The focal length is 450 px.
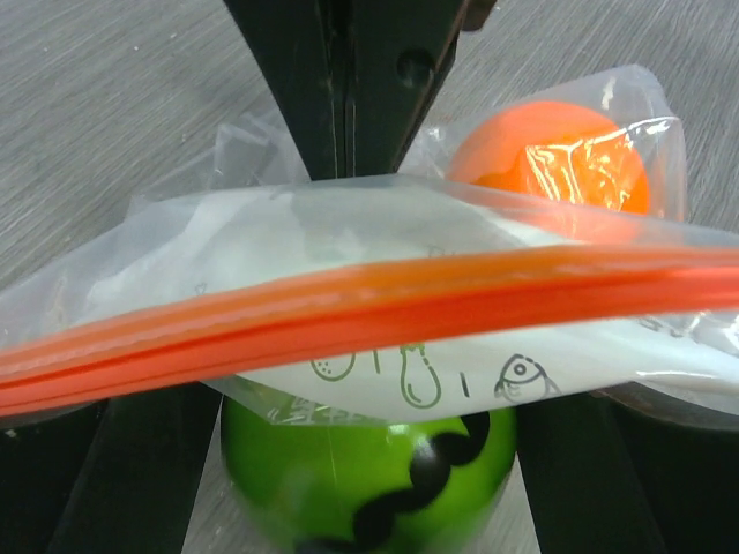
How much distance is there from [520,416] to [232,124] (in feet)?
0.642

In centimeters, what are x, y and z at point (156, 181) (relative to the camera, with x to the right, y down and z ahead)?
(-10.2, -4.6, 21.4)

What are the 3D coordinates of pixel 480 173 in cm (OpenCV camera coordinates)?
(3.8, -3.6, 15.6)

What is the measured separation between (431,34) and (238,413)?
0.294ft

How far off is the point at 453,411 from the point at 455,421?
0.020 meters

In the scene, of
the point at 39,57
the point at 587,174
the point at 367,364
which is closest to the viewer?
the point at 367,364

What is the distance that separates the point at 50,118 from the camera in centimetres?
22.4

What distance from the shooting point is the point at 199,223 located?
8.5cm

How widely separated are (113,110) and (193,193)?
6.9cm

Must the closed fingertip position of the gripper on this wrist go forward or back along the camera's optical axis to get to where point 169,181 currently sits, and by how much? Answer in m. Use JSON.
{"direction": "forward", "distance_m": 0.065}

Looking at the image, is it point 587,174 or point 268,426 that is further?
point 587,174

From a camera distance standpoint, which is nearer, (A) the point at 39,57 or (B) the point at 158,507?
(B) the point at 158,507

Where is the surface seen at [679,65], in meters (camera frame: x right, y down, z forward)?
(0.199, -0.137, 0.287)

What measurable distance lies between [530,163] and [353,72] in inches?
3.09

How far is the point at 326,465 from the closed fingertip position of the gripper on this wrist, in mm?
59

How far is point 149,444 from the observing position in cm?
9.4

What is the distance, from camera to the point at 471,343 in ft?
0.250

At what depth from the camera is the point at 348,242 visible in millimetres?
76

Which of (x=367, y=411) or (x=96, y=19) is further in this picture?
(x=96, y=19)

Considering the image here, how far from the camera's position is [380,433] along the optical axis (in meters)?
0.095

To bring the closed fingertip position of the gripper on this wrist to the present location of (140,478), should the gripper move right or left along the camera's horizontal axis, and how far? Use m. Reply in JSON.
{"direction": "left", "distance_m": 0.044}

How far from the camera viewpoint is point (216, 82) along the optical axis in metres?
0.244

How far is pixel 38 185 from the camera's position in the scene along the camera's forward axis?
20.7 centimetres

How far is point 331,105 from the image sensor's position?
10.4cm

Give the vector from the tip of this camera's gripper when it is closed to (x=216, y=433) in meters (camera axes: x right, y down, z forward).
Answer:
(-0.055, 0.040, 0.018)

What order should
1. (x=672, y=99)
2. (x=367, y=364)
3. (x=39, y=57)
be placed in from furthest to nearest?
1. (x=672, y=99)
2. (x=39, y=57)
3. (x=367, y=364)
